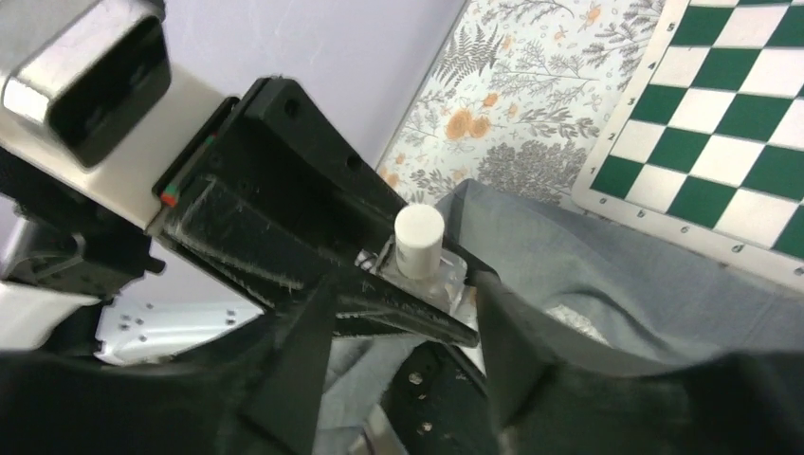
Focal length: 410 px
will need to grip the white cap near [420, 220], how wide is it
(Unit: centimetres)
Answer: 1.4 cm
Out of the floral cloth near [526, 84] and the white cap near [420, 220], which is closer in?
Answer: the white cap
